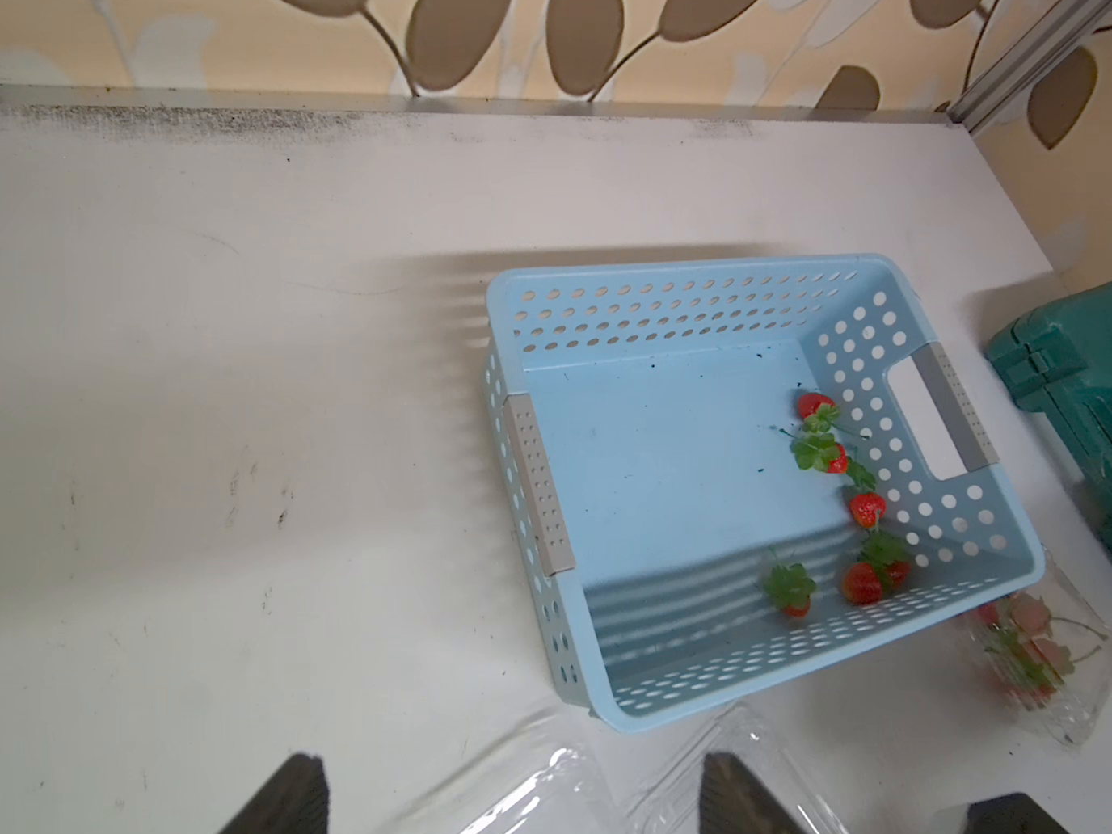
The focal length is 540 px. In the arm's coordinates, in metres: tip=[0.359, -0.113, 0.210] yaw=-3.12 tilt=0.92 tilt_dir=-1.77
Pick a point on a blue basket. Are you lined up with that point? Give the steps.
Blue basket: at (649, 366)
Going straight down, the gripper lands at: (406, 749)
Gap right in the image ≈ 0.151 m
Gap up in the image ≈ 0.230 m
Image right, in the arm's axes = (cos(yaw), sin(yaw)) = (cos(-3.12), sin(-3.12)) = (-1.000, -0.022)
Image up, in the arm's axes = (-sin(yaw), cos(yaw)) = (0.022, -1.000)
Move = gap right × image right + gap up × image up = 0.151 × (-1.000, -0.022) + 0.230 × (0.022, -1.000) = (-0.146, -0.233) m
New position = tip + move = (0.359, -0.113) + (-0.146, -0.233) = (0.213, -0.346) m
Distance to move = √((-0.146)² + (-0.233)²) = 0.275 m
Lined up (within 0.02 m)? 0.275 ≥ 0.02, so no
